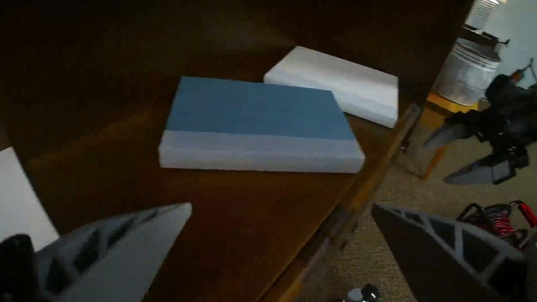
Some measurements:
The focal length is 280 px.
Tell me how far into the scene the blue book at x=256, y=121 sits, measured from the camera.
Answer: 35.7cm.
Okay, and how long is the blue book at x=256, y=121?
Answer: 24.0cm.
